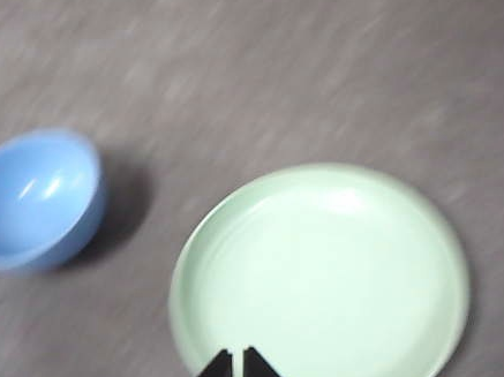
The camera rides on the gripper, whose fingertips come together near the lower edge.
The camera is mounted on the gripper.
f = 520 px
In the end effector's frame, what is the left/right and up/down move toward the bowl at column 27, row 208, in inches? 7.5 inches left, 2.9 inches down.
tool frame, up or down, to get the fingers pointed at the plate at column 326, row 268 Down.
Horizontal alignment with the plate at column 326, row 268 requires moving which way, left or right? Right.
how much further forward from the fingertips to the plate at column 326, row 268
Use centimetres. 24.8 centimetres.
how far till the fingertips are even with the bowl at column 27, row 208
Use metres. 0.354 metres.
